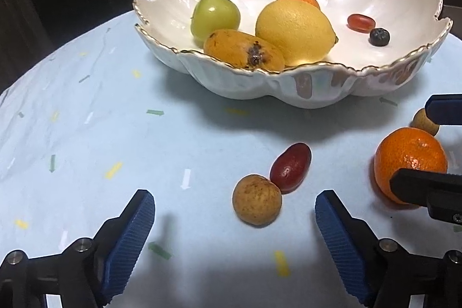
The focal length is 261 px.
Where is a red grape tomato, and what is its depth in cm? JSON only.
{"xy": [291, 167], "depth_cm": 14.1}
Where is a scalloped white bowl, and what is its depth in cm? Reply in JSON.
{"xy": [300, 90], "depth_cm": 13.0}
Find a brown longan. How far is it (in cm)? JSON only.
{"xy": [257, 204], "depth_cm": 12.4}
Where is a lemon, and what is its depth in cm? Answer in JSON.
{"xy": [294, 31], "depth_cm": 17.1}
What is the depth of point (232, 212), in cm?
14.1
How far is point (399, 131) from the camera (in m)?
0.126
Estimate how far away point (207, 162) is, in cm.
16.5
